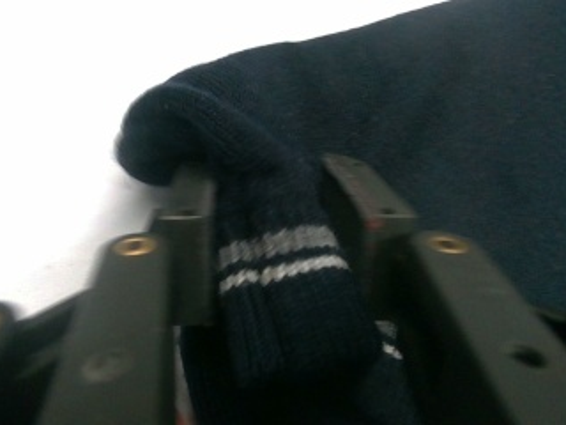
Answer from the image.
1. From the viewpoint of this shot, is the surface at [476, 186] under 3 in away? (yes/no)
no
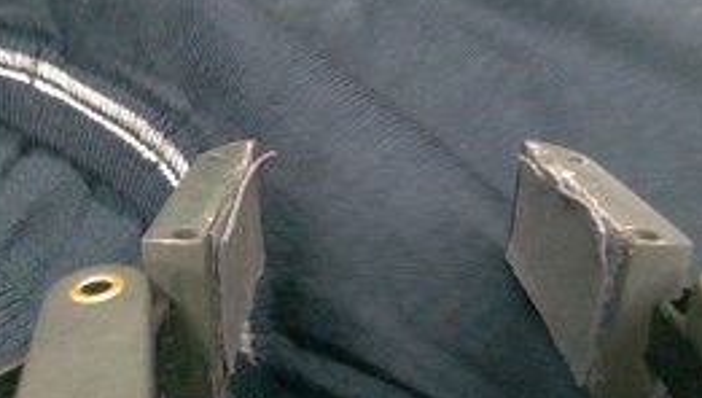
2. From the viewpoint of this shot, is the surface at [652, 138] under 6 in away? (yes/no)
no
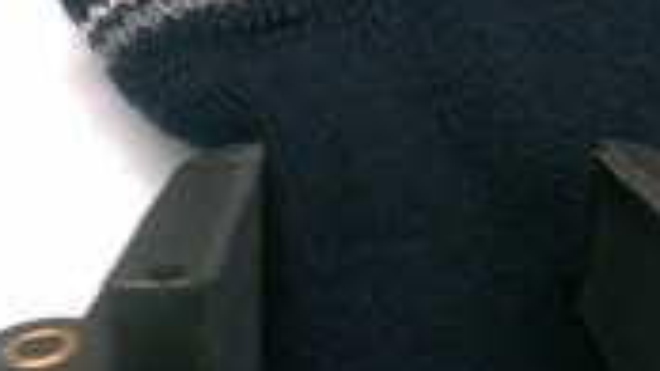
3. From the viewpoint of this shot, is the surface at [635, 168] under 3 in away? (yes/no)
no
